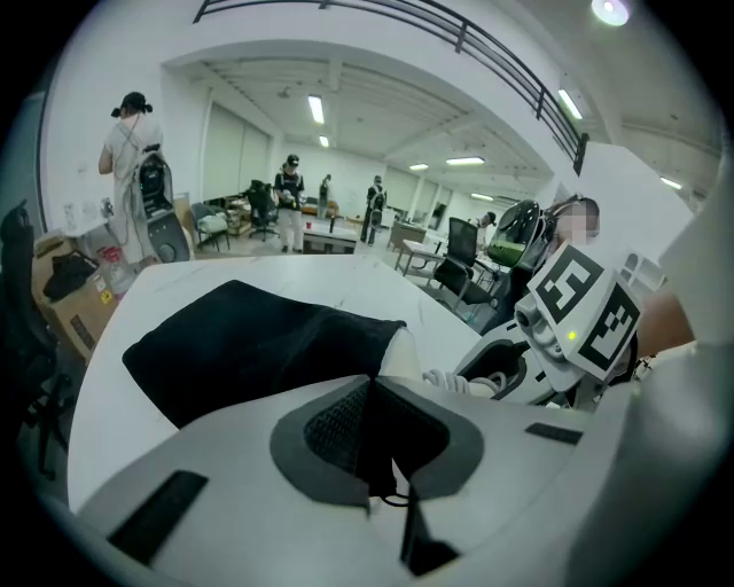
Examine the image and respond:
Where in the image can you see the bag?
(252, 343)

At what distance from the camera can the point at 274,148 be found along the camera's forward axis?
159.72 inches

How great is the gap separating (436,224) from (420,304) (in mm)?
6120

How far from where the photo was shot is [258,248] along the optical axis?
8.797 ft

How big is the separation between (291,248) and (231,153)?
2.657 metres

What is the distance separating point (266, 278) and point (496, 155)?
14.694 ft

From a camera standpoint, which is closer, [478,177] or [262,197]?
[262,197]

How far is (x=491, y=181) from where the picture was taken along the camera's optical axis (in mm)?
4032

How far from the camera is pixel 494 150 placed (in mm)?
2381

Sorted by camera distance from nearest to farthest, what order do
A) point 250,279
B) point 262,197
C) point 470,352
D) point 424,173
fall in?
point 470,352
point 250,279
point 262,197
point 424,173

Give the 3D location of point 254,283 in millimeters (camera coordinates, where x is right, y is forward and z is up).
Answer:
(-238, 318, 14)

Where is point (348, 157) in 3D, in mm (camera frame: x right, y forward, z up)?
(-716, 4823, 4343)

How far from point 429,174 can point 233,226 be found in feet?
18.912

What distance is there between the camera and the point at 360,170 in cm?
504.7

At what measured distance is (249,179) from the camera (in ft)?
11.747

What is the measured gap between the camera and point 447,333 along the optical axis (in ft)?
1.141

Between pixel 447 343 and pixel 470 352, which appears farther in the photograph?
pixel 447 343

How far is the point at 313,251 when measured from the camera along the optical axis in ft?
6.757
